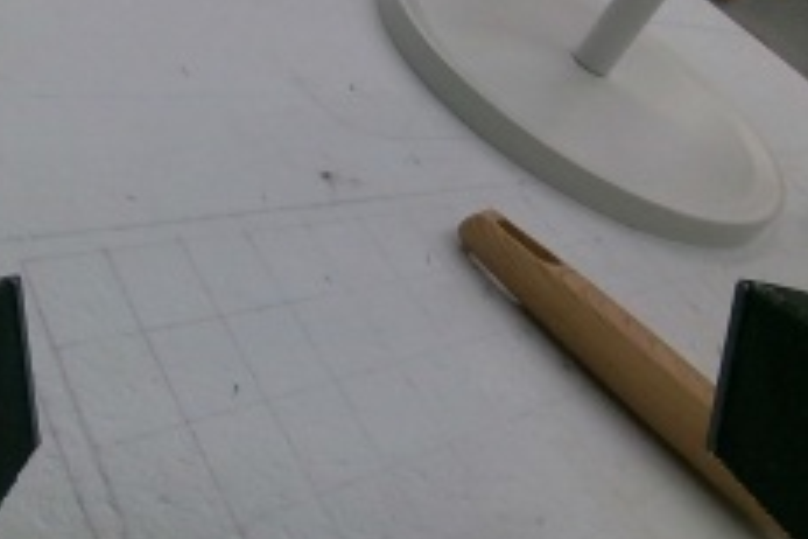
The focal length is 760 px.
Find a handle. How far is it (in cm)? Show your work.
Position in the image: (606, 344)
Edges: (609, 395), (659, 341)
Size in pixels = sqrt((659 - 609)^2 + (395 - 341)^2) = 74 px
True size ≈ 2.0 cm
Depth = focal length * true size / size in pixels = 760 * 2.0 / 74 = 20.5 cm
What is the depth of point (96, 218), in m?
0.186
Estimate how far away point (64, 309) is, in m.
0.164
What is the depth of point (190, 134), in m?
0.223
